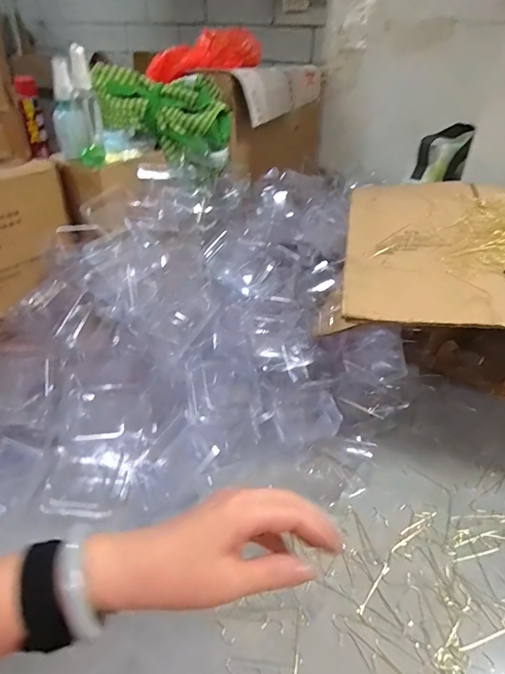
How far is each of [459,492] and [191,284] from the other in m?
0.405

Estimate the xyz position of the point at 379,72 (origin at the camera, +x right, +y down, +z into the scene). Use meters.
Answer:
(0.272, -0.566, 0.897)

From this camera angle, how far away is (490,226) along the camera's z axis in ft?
1.777

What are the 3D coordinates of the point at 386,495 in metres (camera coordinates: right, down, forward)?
(0.153, 0.181, 0.480)

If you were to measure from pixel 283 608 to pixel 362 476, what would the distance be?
173mm

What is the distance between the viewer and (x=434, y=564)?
0.420 m

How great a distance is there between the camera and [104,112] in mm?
660

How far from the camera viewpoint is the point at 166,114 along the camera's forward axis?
656 mm

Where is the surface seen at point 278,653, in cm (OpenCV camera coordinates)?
(2.2, 26.8, 35.6)

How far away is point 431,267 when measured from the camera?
500 mm

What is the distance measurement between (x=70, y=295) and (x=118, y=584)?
382 millimetres

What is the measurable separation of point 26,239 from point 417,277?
0.524m

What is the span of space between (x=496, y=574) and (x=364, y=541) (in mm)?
128

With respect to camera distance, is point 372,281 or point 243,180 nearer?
point 372,281

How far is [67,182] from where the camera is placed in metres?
0.602

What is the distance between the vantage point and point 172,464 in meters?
0.489

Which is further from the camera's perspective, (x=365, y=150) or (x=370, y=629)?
(x=365, y=150)

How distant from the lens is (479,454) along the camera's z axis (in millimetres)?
546

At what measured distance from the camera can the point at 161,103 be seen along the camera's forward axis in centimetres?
65.9

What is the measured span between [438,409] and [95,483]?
46.7 cm

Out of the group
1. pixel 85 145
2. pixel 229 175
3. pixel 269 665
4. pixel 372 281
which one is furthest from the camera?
pixel 229 175

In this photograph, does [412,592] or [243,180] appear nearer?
[412,592]

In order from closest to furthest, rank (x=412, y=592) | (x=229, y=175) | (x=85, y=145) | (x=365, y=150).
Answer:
1. (x=412, y=592)
2. (x=85, y=145)
3. (x=229, y=175)
4. (x=365, y=150)
